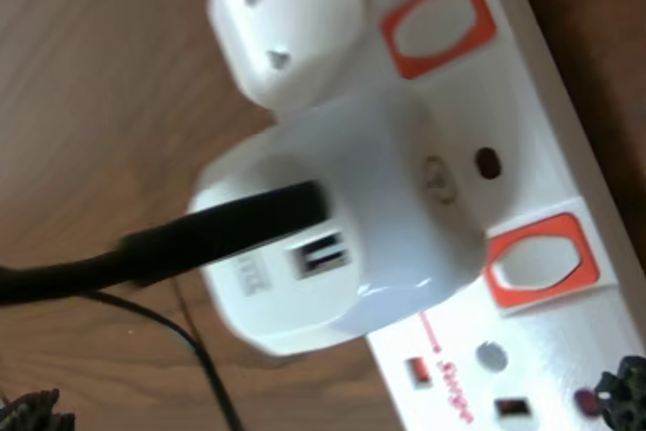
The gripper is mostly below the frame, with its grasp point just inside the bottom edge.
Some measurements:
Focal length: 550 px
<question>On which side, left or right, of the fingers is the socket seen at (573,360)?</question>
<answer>right</answer>
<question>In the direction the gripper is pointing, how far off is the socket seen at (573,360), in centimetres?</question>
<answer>2.1</answer>
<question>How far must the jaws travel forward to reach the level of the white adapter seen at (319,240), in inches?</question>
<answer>0.9</answer>
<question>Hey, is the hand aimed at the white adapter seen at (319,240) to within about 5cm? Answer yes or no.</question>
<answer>yes</answer>
